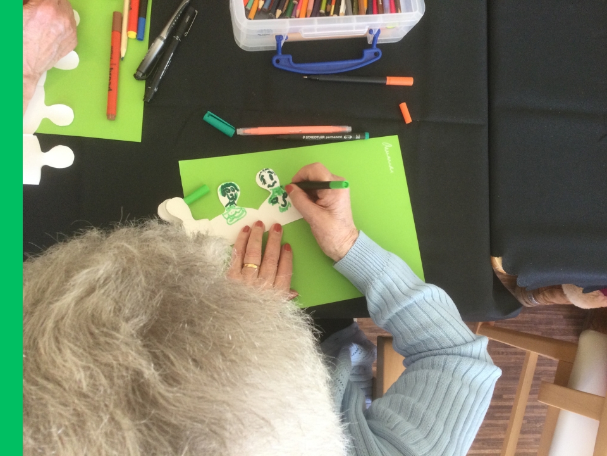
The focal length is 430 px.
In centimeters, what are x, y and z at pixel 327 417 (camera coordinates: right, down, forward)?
(3, 20, 47)

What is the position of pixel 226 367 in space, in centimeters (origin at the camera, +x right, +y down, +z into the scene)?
(-7, 13, 41)

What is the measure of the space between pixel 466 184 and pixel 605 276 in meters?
0.29

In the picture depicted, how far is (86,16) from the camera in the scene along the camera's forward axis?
757mm

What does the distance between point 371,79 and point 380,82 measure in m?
0.02

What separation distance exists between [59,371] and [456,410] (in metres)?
0.54

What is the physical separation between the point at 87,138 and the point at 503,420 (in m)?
1.53

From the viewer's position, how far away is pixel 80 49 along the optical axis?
2.45ft

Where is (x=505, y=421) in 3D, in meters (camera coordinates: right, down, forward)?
(0.71, 0.68, 1.48)

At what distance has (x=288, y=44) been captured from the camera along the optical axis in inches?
30.6

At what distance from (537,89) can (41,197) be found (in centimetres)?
88

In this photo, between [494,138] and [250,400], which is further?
[494,138]

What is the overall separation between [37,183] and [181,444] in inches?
20.9

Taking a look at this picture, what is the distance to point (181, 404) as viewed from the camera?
0.38m

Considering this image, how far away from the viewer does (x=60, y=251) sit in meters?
0.48

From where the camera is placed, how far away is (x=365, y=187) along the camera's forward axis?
75 cm

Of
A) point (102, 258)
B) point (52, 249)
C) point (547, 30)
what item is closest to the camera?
point (102, 258)

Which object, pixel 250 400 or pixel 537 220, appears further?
pixel 537 220

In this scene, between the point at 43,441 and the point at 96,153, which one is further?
the point at 96,153

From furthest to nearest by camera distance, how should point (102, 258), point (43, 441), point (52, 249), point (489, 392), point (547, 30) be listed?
point (547, 30) > point (489, 392) > point (52, 249) > point (102, 258) > point (43, 441)

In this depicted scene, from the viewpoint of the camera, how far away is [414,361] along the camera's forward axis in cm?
75

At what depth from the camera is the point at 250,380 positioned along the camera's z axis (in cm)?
42

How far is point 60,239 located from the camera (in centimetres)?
71
